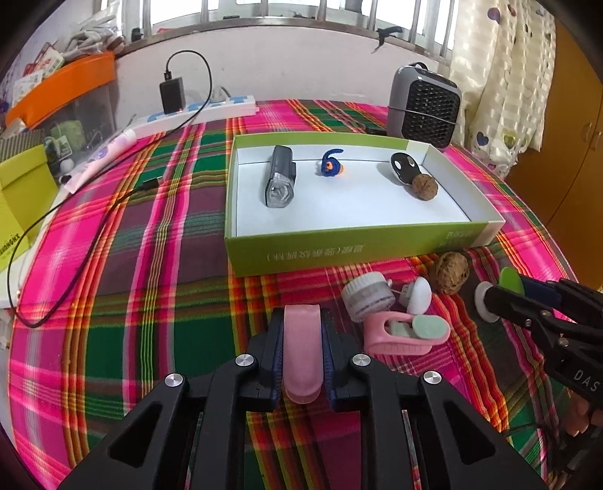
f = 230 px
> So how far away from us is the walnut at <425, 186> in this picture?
19.7 cm
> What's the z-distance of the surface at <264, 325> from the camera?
12.4 cm
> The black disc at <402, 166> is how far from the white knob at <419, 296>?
15.8 cm
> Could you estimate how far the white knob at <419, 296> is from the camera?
11.8 cm
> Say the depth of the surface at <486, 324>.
12.7 cm
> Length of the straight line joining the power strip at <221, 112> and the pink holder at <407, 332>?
40.5 cm
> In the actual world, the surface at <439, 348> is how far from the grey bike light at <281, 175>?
16.2 cm
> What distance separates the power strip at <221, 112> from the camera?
32.3 cm
